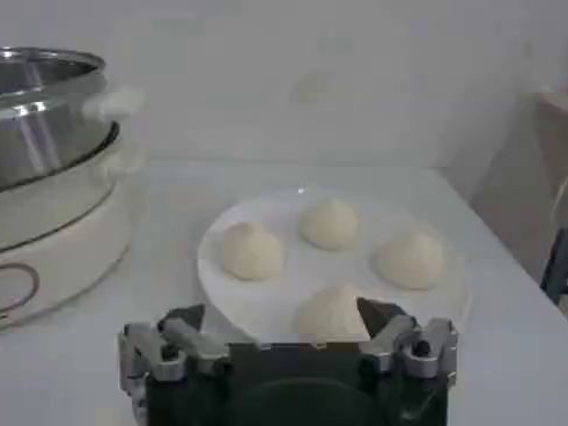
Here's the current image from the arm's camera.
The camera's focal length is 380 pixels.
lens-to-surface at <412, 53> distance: 636 mm
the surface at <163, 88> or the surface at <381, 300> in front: the surface at <381, 300>
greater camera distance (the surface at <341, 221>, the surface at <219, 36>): the surface at <219, 36>
